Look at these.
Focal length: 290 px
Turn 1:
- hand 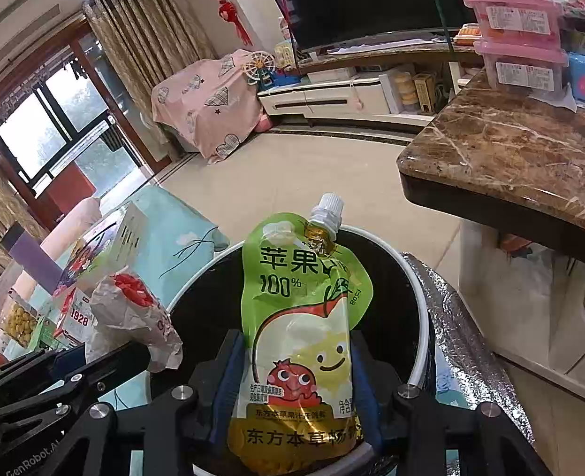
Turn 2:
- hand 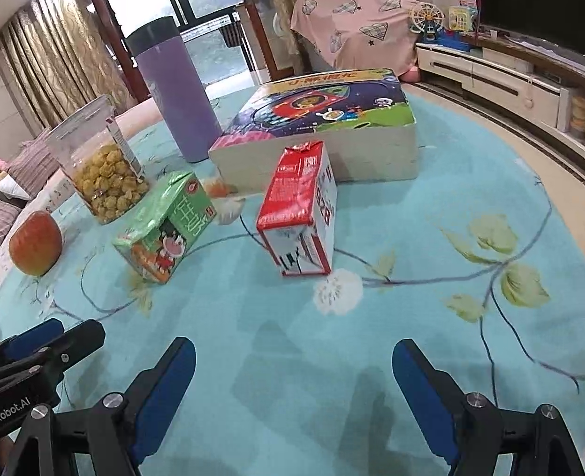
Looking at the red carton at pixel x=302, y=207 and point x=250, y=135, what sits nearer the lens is the red carton at pixel x=302, y=207.
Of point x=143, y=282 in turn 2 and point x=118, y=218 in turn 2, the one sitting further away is point x=118, y=218 in turn 2.
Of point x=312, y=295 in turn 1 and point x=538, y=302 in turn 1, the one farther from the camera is point x=538, y=302 in turn 1.
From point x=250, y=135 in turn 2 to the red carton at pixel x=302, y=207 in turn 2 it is 0.125m.
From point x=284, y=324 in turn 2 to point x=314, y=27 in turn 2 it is 2.426m.
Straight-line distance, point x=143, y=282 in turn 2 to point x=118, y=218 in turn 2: 0.153m.
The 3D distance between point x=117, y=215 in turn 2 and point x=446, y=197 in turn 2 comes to 0.359m.
